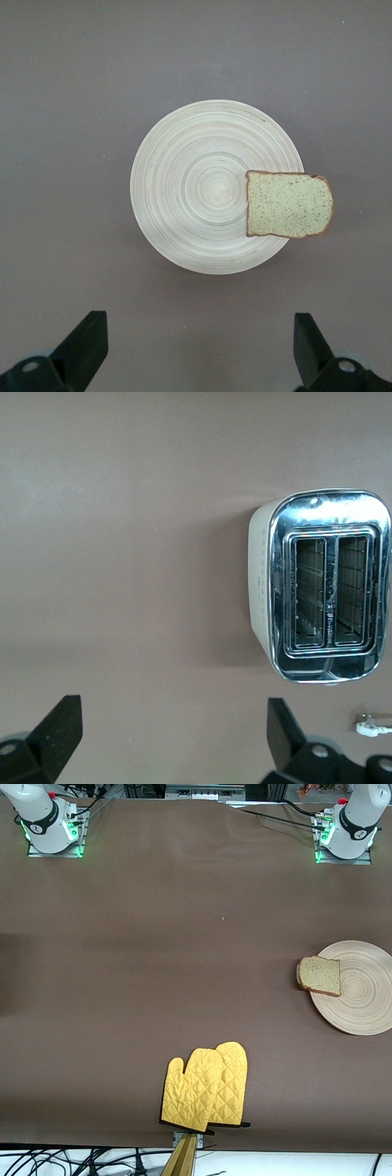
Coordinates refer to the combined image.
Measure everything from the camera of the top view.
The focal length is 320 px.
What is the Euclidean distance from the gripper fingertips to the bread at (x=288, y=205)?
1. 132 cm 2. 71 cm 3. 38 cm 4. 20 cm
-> 3. 38 cm
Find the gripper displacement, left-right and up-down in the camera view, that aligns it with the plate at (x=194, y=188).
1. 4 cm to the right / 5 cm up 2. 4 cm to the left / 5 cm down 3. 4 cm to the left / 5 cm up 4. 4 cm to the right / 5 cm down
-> 3. 4 cm to the left / 5 cm up
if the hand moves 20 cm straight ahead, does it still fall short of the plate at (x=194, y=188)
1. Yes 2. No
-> 1. Yes
